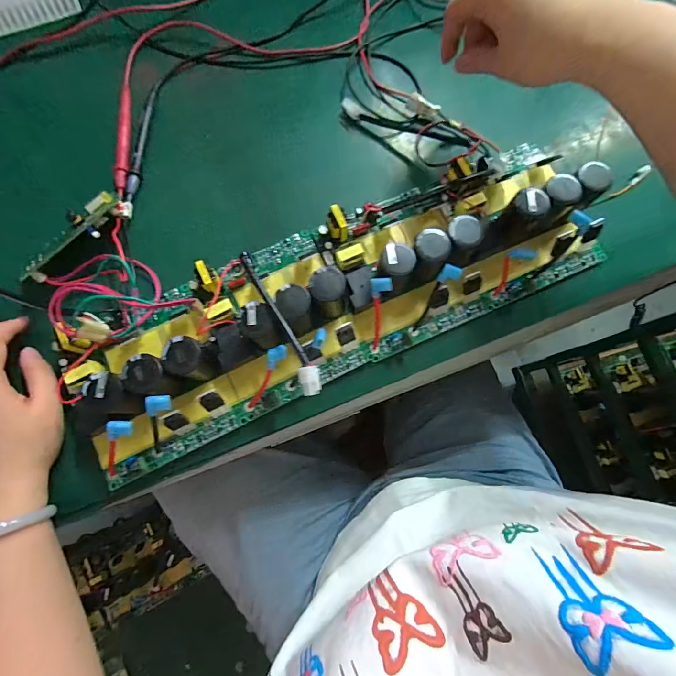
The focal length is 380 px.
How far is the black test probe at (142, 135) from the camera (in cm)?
37.6
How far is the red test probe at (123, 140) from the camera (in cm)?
37.9
